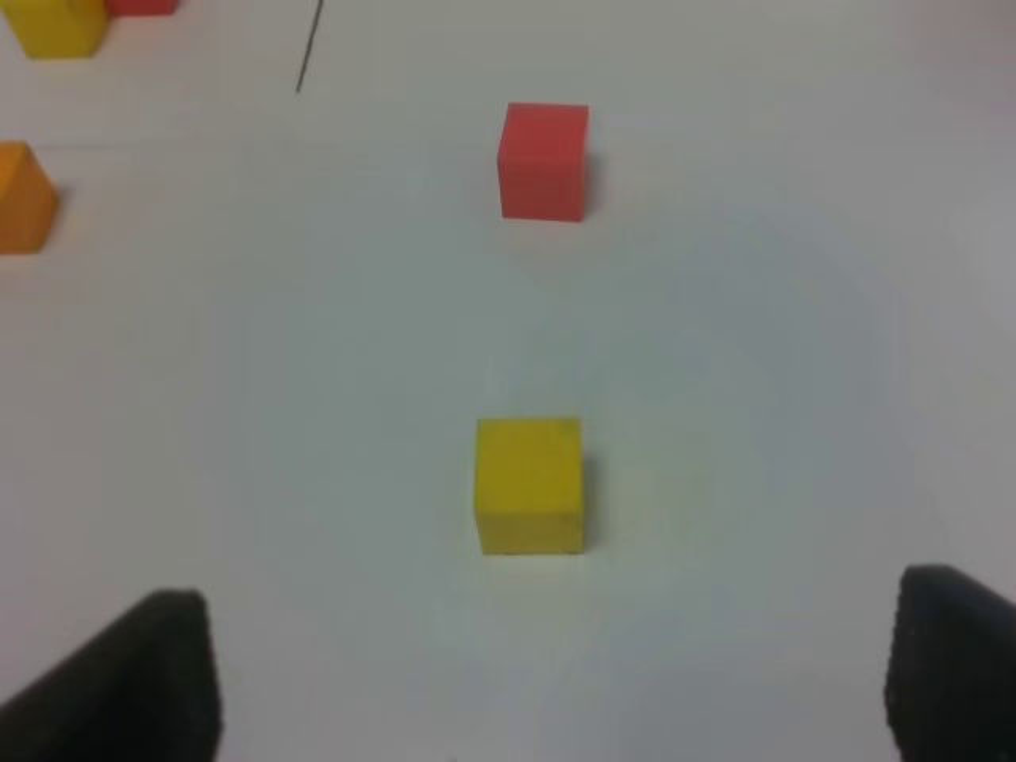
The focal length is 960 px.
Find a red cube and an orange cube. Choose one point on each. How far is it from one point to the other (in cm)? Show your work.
Red cube: pixel (543, 159), depth ≈ 45.6 cm
Orange cube: pixel (19, 197), depth ≈ 47.2 cm
Gap in the image plane ≈ 25.3 cm
Depth gap = 47.2 − 45.6 = 1.6 cm
Distance = √(gap in the image plane² + depth gap²) = √(25.3² + 1.6²) = 25.4 cm
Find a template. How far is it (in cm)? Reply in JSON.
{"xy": [56, 24], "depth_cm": 56.5}
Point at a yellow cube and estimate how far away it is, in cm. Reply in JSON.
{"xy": [527, 484], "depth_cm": 35.2}
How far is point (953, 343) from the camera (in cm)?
43.2
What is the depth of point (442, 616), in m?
0.367
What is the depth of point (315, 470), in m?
0.407
